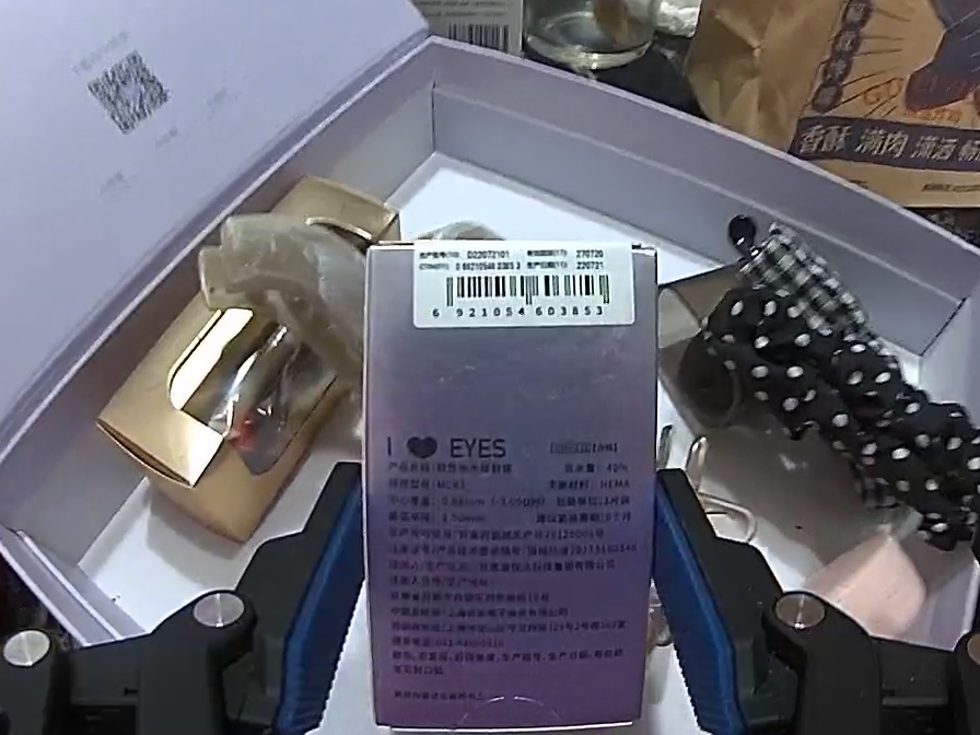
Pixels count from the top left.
[INFO] the purple carton at [508, 359] aperture needed: 0.05 m.
[INFO] line length the purple carton at [508, 359] to the gold carton at [229, 398]: 0.08 m.
[INFO] farther target (the purple carton at [508, 359], the gold carton at [229, 398]): The gold carton.
